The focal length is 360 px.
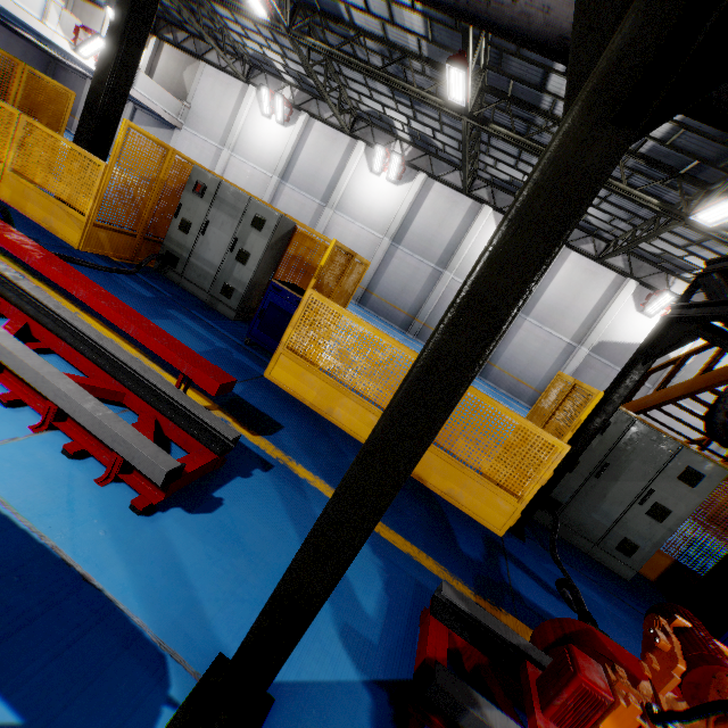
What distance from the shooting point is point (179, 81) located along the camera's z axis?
77.2 feet

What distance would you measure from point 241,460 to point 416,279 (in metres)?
18.6

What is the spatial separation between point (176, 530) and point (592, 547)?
6155 millimetres

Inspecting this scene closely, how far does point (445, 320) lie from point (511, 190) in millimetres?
21130

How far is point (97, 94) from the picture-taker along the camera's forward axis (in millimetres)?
6852

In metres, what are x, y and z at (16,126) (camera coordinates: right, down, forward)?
(-5.94, -4.05, 6.22)

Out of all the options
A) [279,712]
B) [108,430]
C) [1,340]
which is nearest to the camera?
[279,712]

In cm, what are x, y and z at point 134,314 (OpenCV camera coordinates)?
(-228, -49, 362)

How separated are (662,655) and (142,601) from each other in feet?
9.92

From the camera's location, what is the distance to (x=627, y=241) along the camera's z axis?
1706 cm

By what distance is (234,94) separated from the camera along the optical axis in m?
22.4

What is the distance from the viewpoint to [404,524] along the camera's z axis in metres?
3.90

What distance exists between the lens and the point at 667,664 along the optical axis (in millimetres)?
2111

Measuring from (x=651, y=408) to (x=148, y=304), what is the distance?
8.93m

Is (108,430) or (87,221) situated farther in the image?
(87,221)

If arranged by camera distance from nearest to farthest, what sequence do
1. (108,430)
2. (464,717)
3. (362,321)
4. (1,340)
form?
(464,717) → (108,430) → (1,340) → (362,321)

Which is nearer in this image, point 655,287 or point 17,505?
point 17,505

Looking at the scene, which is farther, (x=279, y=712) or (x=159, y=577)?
(x=159, y=577)

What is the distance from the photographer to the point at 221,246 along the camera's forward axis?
6.89 m

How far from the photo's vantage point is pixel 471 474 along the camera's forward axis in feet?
15.8

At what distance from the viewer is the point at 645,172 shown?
11.8 metres

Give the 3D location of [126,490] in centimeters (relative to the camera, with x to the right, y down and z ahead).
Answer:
(-165, 88, 254)

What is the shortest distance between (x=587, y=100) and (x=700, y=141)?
1286 cm
